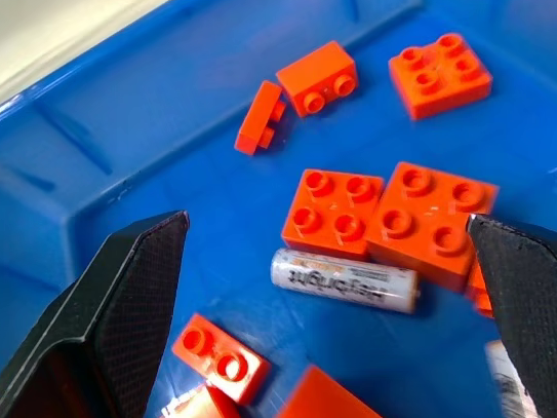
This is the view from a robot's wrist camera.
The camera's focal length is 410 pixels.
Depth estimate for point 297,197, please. 15.4 cm
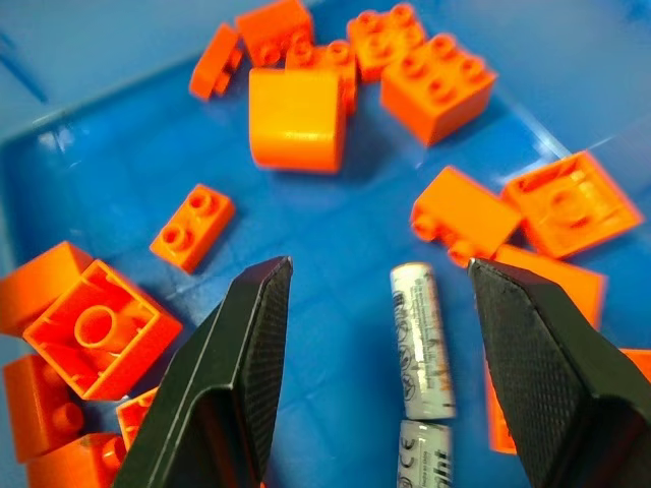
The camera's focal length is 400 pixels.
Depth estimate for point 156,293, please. 14.9 cm
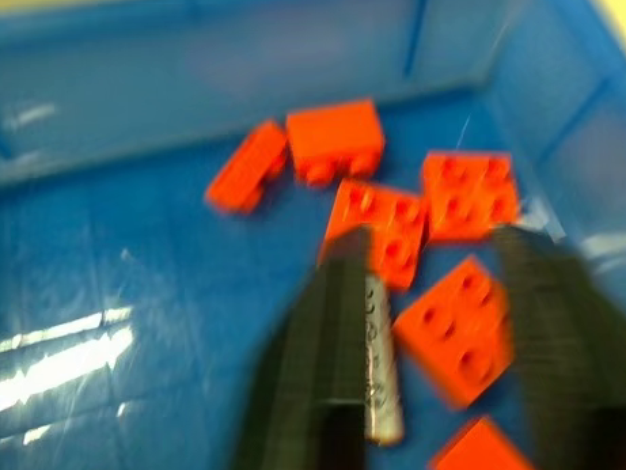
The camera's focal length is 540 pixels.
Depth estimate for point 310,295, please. 7.7 cm
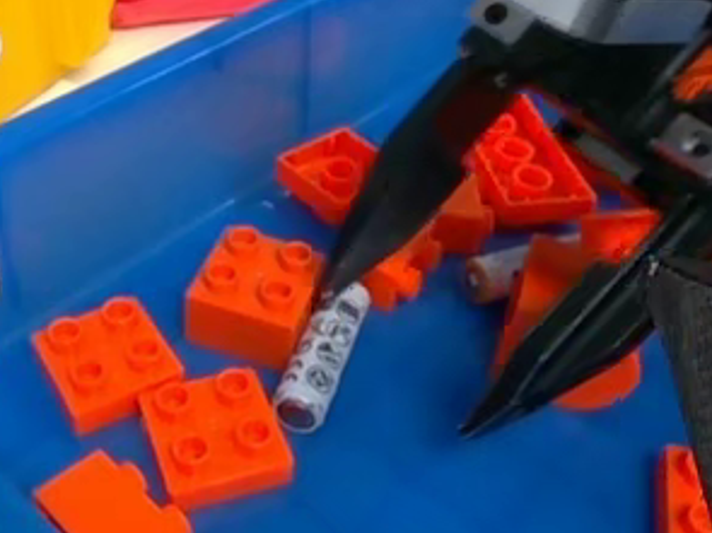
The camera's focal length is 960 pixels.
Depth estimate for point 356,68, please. 32.5 cm
